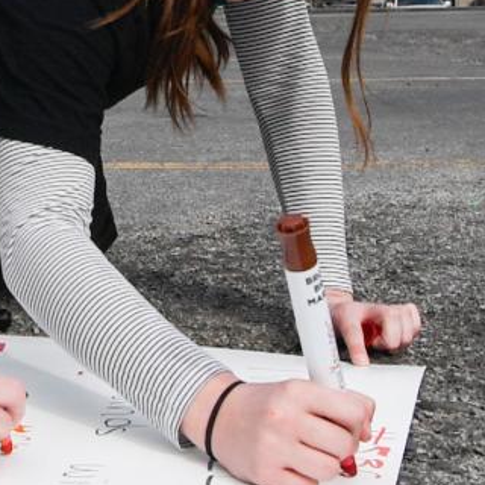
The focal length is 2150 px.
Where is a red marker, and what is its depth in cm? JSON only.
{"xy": [312, 309], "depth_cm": 118.2}
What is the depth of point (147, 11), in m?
1.370
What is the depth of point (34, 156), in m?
1.282
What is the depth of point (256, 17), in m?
1.642
